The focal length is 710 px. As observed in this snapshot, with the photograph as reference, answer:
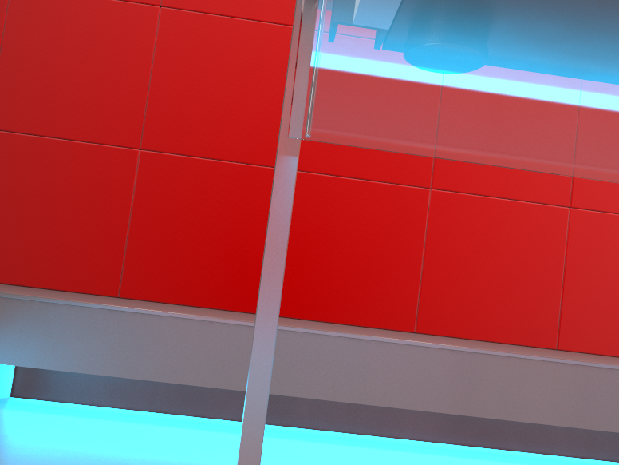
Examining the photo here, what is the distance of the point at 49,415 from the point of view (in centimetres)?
156

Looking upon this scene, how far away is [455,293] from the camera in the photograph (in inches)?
95.0

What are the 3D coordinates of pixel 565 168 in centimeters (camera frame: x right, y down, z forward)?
(26, -6, 71)

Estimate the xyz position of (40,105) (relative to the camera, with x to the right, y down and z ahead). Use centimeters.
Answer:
(-90, -42, 239)

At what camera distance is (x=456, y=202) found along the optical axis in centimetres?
244

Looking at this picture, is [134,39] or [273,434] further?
[134,39]

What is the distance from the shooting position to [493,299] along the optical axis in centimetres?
242

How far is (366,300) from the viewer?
239cm

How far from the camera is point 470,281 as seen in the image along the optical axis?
7.94 feet

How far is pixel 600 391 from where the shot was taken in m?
1.60

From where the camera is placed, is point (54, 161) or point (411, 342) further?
point (54, 161)

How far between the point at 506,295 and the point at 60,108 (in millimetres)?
1640

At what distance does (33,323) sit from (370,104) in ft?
3.96

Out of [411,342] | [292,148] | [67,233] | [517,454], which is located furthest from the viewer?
[67,233]

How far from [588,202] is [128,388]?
1675 millimetres

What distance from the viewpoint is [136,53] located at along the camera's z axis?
2.43 meters

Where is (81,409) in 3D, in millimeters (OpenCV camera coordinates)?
(-532, 413, 1664)

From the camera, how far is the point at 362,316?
2.39 metres

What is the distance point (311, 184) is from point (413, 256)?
1.41 feet

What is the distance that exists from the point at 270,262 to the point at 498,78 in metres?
0.36

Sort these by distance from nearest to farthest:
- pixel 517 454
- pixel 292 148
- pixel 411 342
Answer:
1. pixel 292 148
2. pixel 411 342
3. pixel 517 454

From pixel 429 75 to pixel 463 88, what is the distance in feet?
0.11
